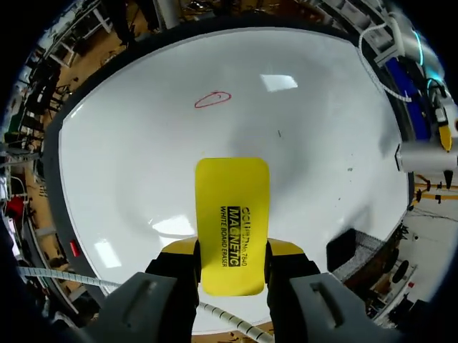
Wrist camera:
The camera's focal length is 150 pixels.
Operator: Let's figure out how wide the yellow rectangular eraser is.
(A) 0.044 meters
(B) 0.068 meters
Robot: (A)
